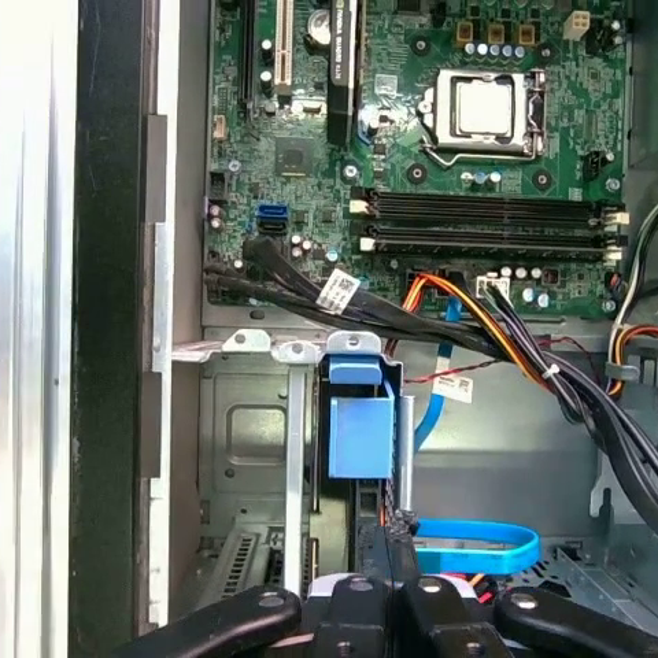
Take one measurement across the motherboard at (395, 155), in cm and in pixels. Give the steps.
Physical span ≈ 24.5 cm
Edge pixels: (208, 153), (624, 159)
Span in pixels = √((624 - 208)² + (159 - 153)²) = 416 px
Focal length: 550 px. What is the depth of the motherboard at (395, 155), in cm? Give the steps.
Depth = focal length · physical span / span in pixels = 550 · 24.5 / 416 = 32.4 cm
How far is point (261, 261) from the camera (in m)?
0.263
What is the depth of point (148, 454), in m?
0.160
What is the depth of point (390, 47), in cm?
31.2
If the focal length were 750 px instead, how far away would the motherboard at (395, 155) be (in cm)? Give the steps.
Depth = focal length · physical span / span in pixels = 750 · 24.5 / 416 = 44.2 cm
